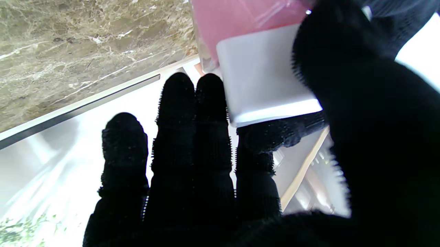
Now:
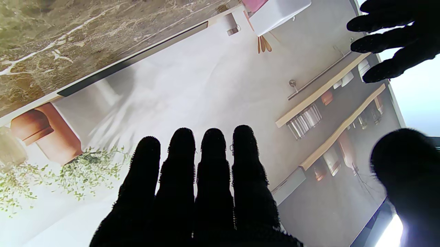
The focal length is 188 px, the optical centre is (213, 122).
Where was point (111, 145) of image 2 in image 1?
[39, 214]
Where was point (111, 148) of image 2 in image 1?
[38, 218]
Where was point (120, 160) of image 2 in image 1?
[49, 232]
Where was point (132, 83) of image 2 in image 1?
[74, 136]
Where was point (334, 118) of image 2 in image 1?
[296, 156]
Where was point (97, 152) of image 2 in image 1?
[16, 225]
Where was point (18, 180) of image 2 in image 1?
out of view
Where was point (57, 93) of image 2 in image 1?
out of view
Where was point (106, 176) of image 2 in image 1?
out of view
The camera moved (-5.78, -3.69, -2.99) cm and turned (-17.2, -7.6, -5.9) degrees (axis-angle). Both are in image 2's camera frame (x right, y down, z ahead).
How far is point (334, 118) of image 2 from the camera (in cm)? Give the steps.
Same point in image 1: (296, 156)
Lens distortion: small
With the camera's turn undone = (296, 156) rotated by (17.2, 7.6, 5.9) degrees = (325, 110)
Parallax in x = 325 - 334 = -9 px, too small to triangulate
Depth by eye ≈ 84.5 cm
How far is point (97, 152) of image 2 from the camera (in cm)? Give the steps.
Same point in image 1: (16, 225)
Lens distortion: too large to triangulate
Depth by eye ≈ 52.9 cm
